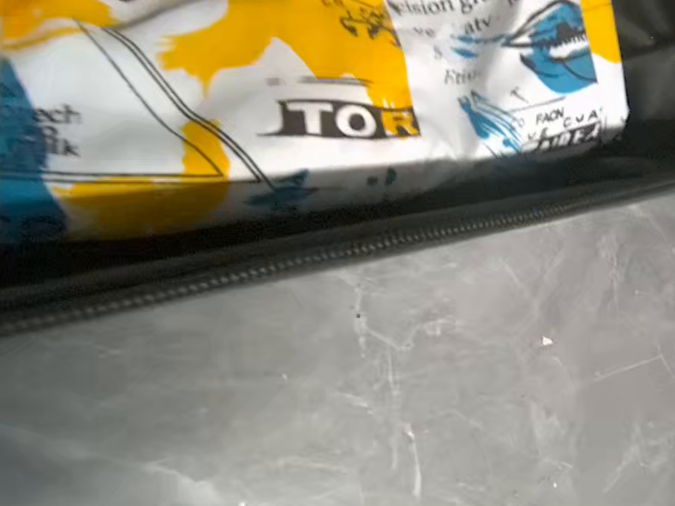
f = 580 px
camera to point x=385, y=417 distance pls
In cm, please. 22.7 centimeters.
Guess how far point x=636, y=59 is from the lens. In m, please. 0.228 meters.
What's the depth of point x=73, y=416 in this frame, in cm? 19.5 centimeters.
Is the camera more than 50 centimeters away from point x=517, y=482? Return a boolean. False
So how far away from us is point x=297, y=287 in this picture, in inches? 8.9 inches.
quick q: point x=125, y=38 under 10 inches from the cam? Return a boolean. True
